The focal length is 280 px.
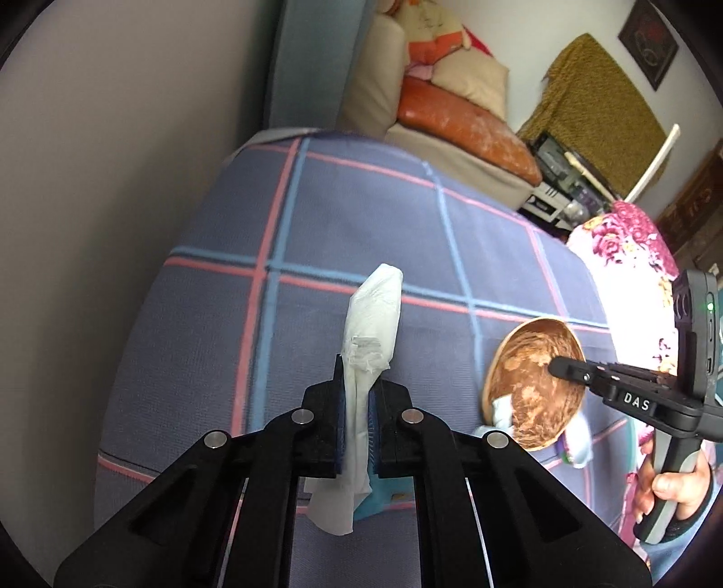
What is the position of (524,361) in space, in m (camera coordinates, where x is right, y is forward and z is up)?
(0.151, 0.207, -0.059)

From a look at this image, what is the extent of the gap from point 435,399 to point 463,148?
2.879 ft

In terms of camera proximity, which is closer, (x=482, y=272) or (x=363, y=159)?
(x=482, y=272)

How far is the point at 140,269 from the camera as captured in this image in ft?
0.901

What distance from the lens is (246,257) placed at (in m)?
0.194

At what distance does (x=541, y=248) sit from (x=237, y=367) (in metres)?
0.405

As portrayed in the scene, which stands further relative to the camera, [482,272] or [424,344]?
[482,272]

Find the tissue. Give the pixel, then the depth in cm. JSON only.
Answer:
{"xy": [373, 326], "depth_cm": 11.7}

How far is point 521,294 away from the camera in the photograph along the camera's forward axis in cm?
26.7

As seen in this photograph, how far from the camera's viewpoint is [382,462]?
64mm

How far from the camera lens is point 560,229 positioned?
129.3 centimetres

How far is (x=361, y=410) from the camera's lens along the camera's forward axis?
0.318 ft

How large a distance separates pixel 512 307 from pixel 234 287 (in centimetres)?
25.5

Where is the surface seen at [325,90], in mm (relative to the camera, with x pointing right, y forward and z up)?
(-64, 511, 469)

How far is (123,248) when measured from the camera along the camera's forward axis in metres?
0.225

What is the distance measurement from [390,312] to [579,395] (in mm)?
207

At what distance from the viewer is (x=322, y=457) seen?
0.065m

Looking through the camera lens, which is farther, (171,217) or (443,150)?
(443,150)
